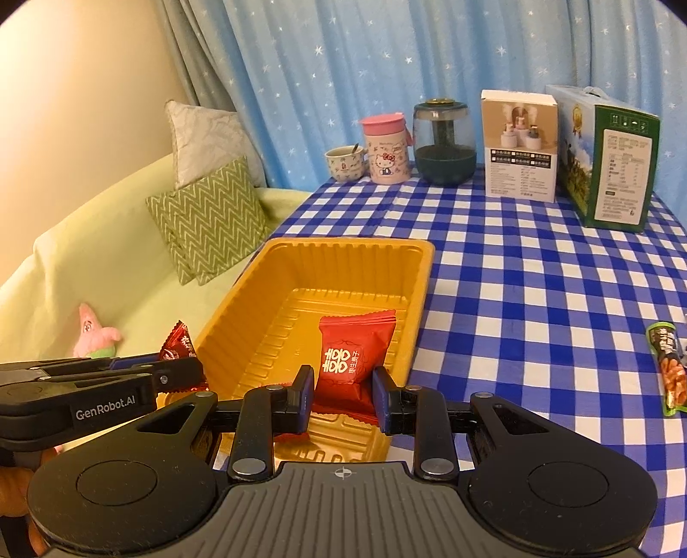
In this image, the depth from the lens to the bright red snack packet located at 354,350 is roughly 15.1 centimetres.
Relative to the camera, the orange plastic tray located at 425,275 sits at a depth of 31.1 centimetres.
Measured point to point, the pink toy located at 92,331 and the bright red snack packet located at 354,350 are 123.6 centimetres apart.
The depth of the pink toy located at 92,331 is 94.1 centimetres.
